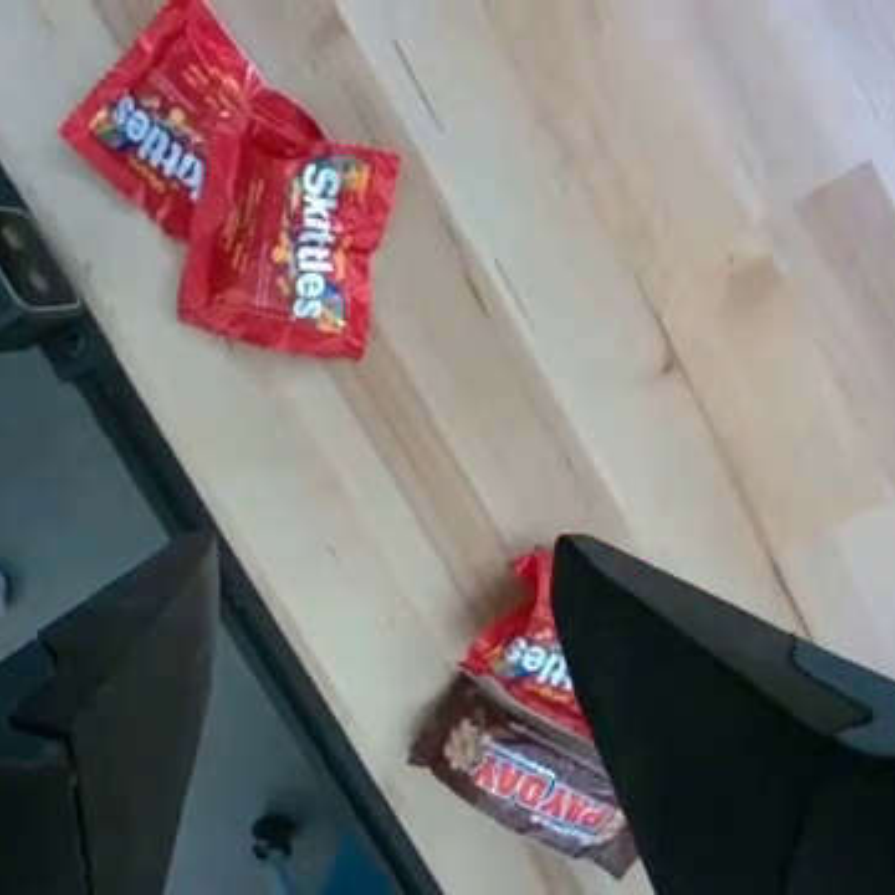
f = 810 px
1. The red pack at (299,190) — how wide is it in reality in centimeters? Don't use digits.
seven centimetres
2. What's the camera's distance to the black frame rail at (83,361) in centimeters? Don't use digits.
thirty-two centimetres
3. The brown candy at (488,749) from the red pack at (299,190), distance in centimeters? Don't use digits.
twenty-two centimetres
